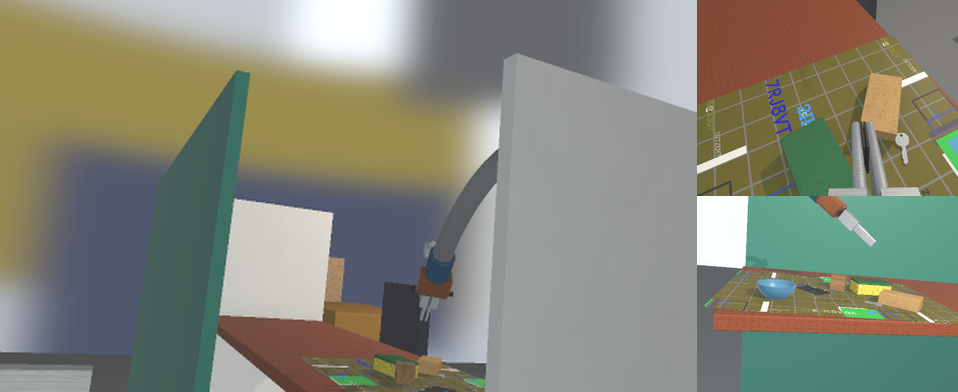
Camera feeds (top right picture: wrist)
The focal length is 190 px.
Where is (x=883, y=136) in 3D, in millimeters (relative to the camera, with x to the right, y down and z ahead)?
(79, 53, 269)

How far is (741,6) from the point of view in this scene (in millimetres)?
506

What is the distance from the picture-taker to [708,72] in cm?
40.1

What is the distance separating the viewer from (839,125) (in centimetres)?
30.1

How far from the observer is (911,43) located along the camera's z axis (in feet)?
4.379

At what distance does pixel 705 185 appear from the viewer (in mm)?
291

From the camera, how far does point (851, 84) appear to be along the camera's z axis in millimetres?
335

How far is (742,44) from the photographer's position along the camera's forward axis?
42.9 cm

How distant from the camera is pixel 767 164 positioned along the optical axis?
0.290 meters

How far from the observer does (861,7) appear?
0.440 m
